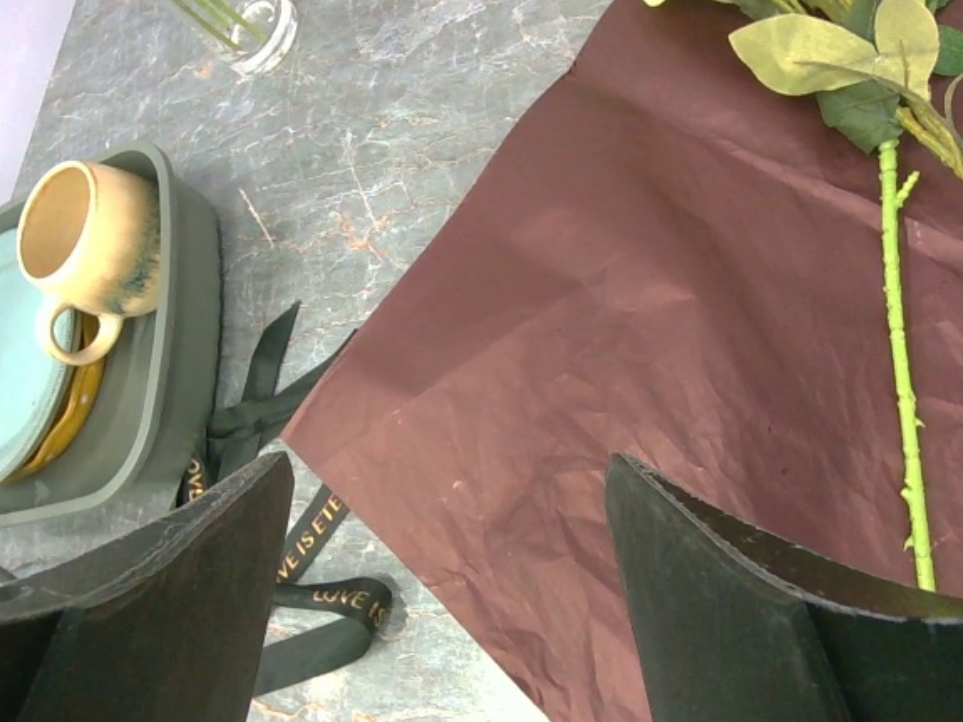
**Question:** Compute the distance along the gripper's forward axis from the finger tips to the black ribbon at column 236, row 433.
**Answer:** Around 168 millimetres

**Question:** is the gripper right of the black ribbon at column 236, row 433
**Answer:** Yes

